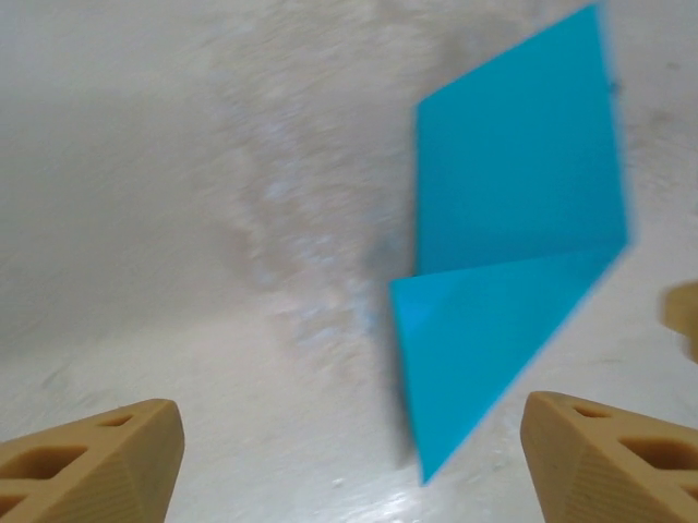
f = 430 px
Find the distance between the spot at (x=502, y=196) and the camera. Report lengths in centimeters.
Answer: The distance from the camera to the spot at (x=502, y=196) is 18.2 cm.
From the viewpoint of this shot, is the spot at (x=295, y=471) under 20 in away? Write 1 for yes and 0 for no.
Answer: 1
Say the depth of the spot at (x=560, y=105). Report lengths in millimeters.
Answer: From where the picture was taken, the spot at (x=560, y=105) is about 165 mm away.
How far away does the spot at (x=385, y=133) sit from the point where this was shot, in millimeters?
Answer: From where the picture was taken, the spot at (x=385, y=133) is about 227 mm away.
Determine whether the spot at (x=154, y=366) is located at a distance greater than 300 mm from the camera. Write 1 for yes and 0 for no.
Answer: 0
